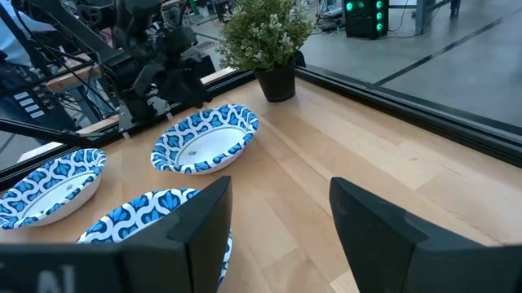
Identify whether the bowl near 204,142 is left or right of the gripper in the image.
left

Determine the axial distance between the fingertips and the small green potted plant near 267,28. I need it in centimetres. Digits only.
39

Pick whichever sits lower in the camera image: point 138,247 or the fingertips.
point 138,247

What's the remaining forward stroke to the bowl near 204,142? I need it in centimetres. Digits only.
37

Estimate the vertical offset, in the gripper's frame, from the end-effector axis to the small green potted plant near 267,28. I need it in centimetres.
up: 9

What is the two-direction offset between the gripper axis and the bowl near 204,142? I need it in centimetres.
left: 12, then down: 11

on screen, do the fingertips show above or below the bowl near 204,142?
below

